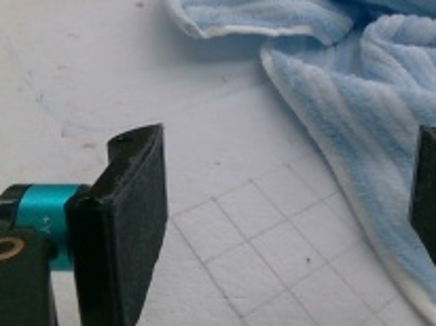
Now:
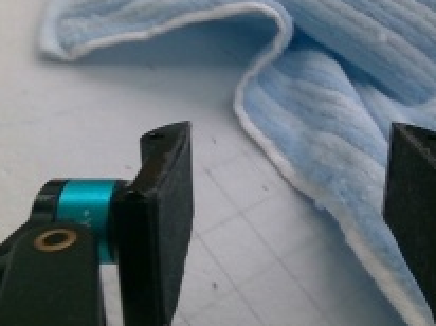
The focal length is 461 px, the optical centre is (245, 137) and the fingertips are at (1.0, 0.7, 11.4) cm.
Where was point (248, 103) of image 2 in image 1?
[315, 107]
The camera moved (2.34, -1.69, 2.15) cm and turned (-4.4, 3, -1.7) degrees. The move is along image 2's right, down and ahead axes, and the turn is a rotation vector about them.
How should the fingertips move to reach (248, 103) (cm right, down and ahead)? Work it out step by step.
Match in image 1: (315, 107)
Lens distortion: small
Corrected for the turn = (315, 107) rotated by (4.4, -3, 1.7) degrees = (292, 73)
Parallax in x = 292 - 248 = 44 px
Pixels from centre = 292 - 245 = 47 px
Depth = (focal length * move right - pixels from centre * move ahead) / parallax = (461 * 2.34 - 47 * 2.15) / 44 = (1078.74 - 101.05) / 44 = 977.69 / 44 = 22.2 cm
Right of the camera = (x - centre x) * depth / focal length = (248 - 245) * 22.2 / 461 = 0.1 cm
Down from the camera = (y - centre y) * depth / focal length = (103 - 137) * 22.2 / 461 = -1.6 cm
From the fingertips = (right, down, depth) - fingertips = (0.1, -1.6, 22.2) - (1.0, 0.7, 11.4) = (-0.9, -2.3, 10.8) cm
Is that point where the fingertips would close? no
